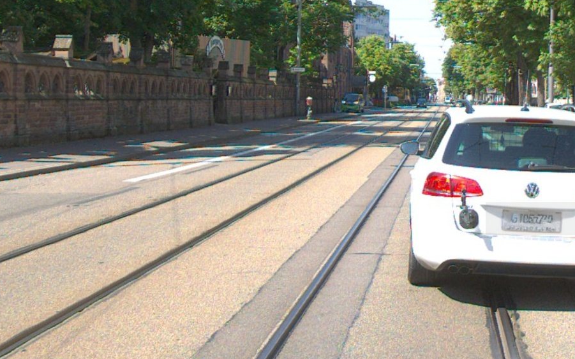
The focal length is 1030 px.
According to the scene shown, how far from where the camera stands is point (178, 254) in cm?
1026

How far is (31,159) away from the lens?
913 inches

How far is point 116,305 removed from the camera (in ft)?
25.0

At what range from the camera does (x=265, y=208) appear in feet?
47.2

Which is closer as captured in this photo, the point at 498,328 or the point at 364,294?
the point at 498,328

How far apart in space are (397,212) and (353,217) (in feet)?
2.56

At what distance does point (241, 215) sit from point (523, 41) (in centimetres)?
4422

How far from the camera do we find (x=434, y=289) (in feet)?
25.9

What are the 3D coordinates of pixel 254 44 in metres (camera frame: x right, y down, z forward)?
(-2.13, -8.25, 66.10)

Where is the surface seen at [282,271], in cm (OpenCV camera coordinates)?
(-4, 77, 917)

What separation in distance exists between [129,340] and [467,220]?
7.76 ft

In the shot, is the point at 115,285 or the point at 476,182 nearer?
the point at 476,182

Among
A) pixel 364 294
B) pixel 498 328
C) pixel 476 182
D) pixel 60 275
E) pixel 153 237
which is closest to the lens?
pixel 498 328

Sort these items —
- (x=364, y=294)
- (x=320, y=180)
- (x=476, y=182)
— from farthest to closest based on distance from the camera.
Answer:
(x=320, y=180), (x=364, y=294), (x=476, y=182)

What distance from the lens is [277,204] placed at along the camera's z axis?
49.0ft

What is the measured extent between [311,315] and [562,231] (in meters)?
1.86

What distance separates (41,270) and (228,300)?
2.24 metres

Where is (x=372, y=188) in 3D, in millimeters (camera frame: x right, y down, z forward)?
(1456, 145, 17611)

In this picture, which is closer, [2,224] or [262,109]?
[2,224]

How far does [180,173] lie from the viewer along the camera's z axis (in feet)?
67.2

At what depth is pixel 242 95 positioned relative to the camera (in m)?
53.9

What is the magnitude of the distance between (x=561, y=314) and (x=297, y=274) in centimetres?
249

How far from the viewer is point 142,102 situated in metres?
36.5
